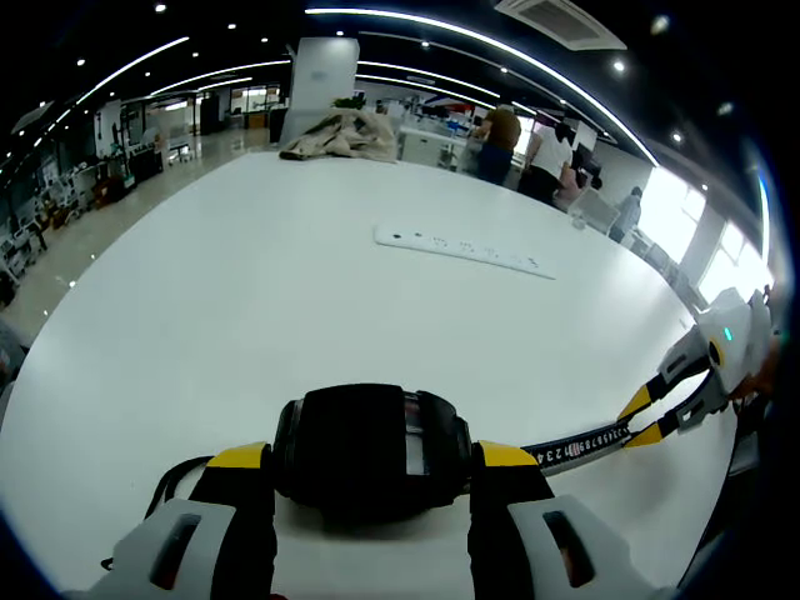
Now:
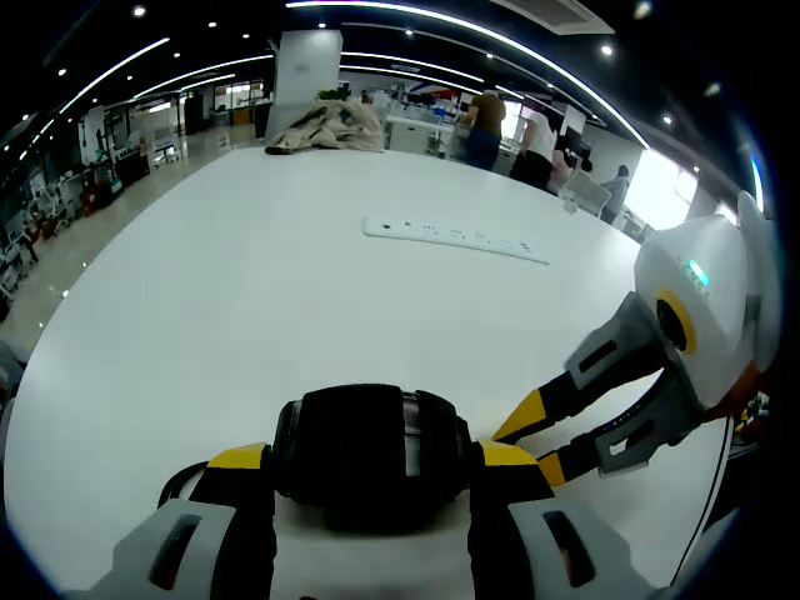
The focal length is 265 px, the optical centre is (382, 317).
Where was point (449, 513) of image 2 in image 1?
[448, 519]
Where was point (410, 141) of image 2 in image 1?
[423, 153]
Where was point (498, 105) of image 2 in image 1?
[513, 121]
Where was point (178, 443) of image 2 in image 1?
[178, 436]
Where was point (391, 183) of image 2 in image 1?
[403, 194]
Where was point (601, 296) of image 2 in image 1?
[606, 313]
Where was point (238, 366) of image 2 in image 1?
[244, 365]
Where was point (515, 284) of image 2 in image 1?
[522, 298]
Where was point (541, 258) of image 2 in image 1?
[548, 273]
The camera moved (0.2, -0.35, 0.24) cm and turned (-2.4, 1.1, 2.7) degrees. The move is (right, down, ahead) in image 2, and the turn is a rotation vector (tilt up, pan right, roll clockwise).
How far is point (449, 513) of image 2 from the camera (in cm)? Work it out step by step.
Match in image 1: (448, 519)
Lens distortion: too large to triangulate
Depth by eye ≈ 12.6 cm
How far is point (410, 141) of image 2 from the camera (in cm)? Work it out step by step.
Match in image 1: (423, 153)
Lens distortion: too large to triangulate
Depth by eye ≈ 255.1 cm
